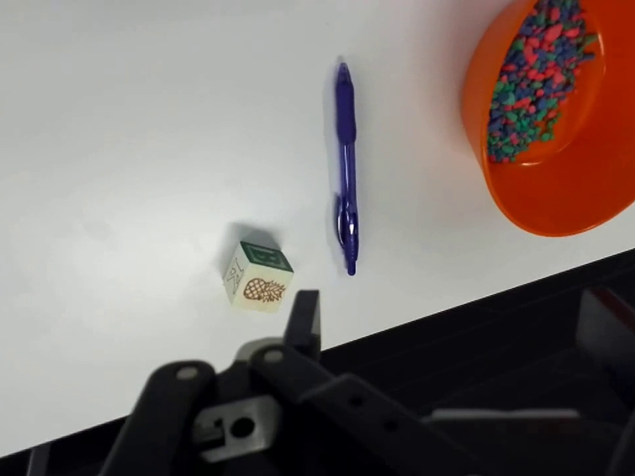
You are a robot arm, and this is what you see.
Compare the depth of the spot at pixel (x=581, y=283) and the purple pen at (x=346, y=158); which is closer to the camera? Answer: the purple pen at (x=346, y=158)
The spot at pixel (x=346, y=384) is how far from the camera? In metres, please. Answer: 0.097 m
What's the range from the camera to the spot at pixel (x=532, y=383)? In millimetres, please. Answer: 1810 mm
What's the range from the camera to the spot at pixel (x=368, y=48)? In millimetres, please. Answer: 285 mm
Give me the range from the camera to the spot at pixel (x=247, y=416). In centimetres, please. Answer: 11.2 cm
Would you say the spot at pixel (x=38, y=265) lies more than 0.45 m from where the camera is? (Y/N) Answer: N
